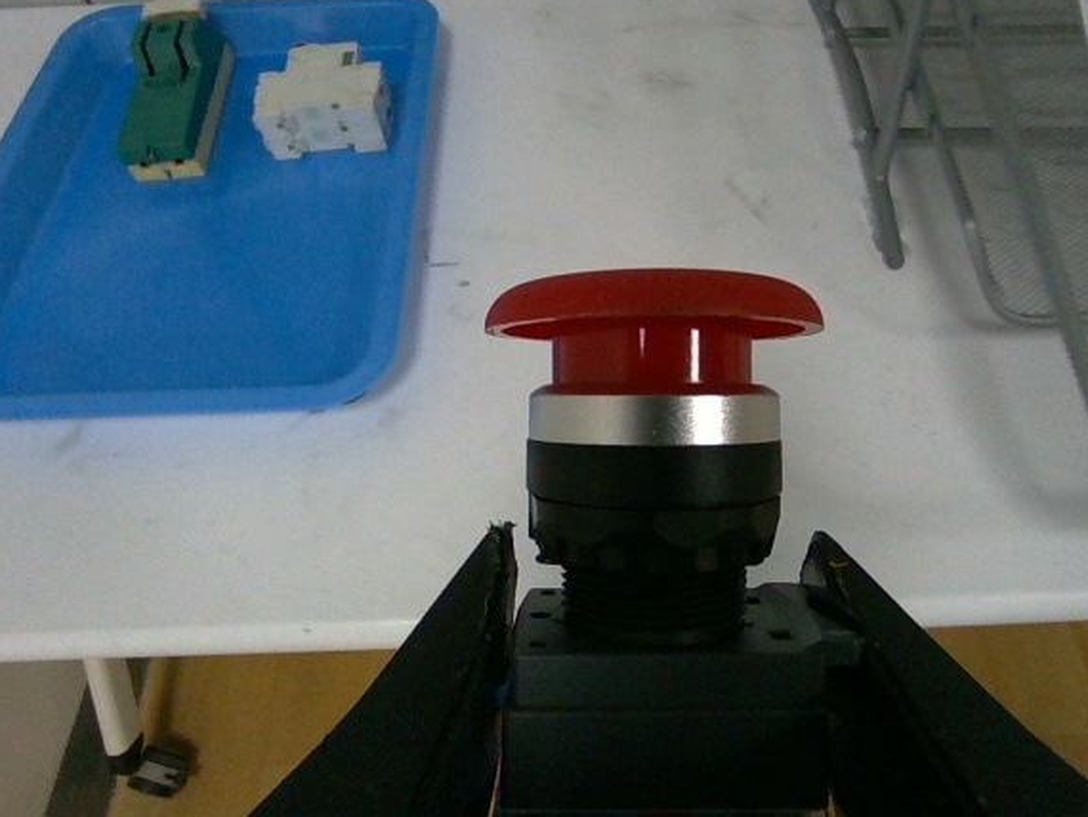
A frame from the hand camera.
(1) How wide does the hand have to open to take the white terminal block at (323, 102)? Roughly is fine. Reply in plain English.
Solution: Roughly 3 inches.
(2) I want to know how far the button at (653, 455) is from the camera. Roughly is fine. Reply in plain English.
Solution: Somewhere near 3 inches.
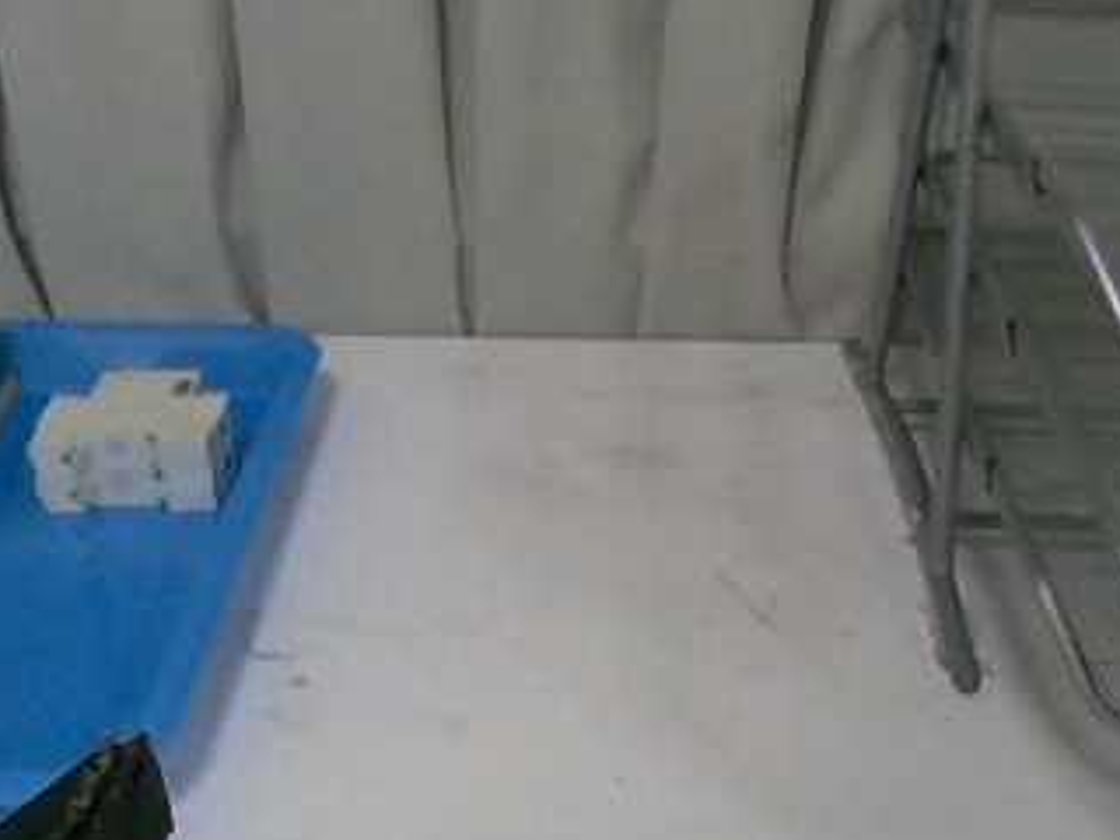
(3) I want to know how far the white terminal block at (131, 446) is from the camera. Roughly is fine. Reply in plain English.
Solution: Somewhere near 23 inches.
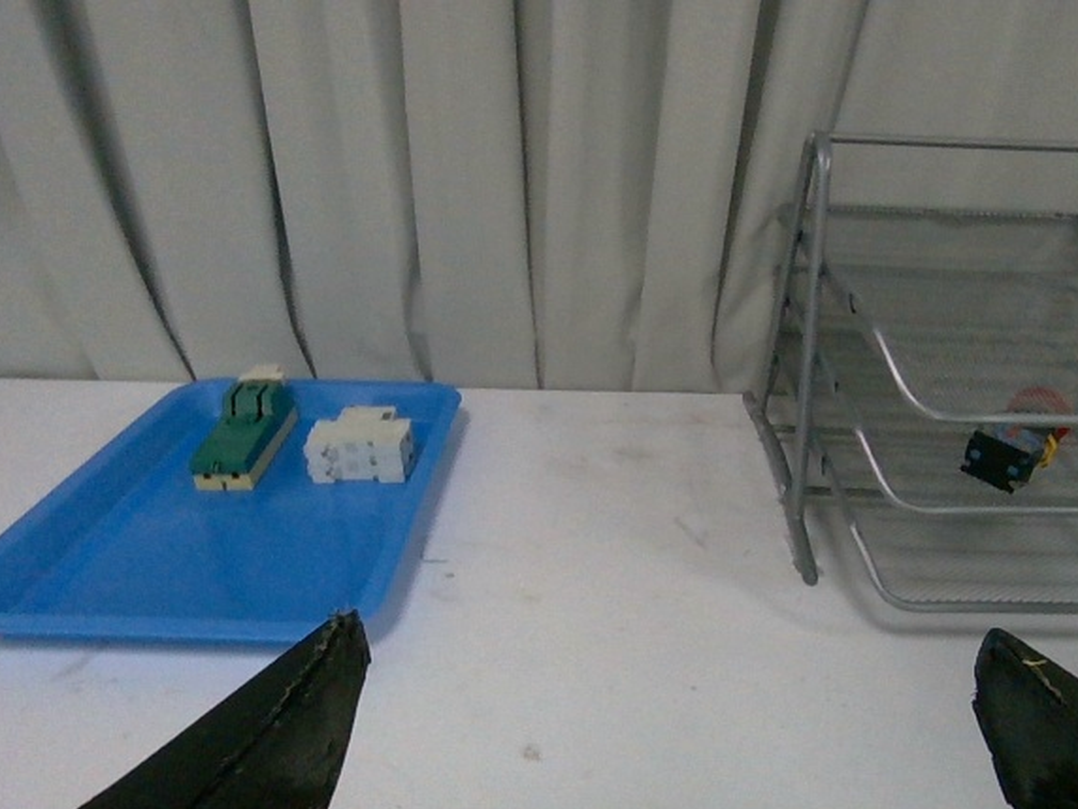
(4) I want to know how far the button at (1014, 445) is from the camera. Roughly is fine. Reply in plain English.
Solution: Somewhere near 20 inches.
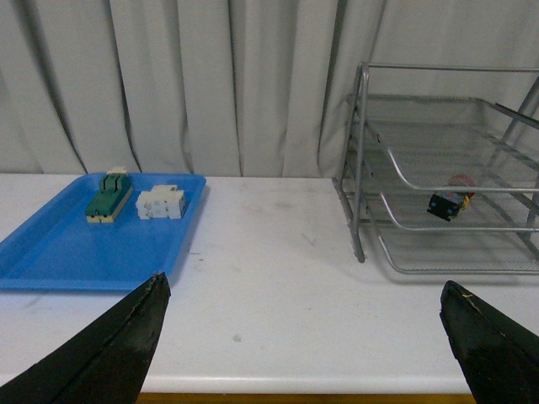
(5) I want to know how far the white block at (161, 203) is from the camera. Roughly is fine. Reply in plain English.
Solution: Somewhere near 23 inches.
